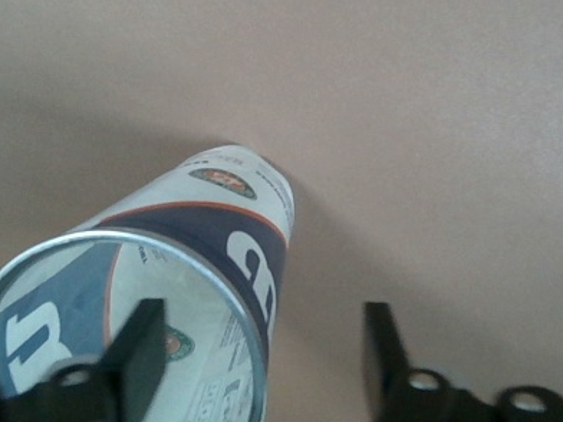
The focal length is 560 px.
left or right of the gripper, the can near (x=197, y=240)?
left
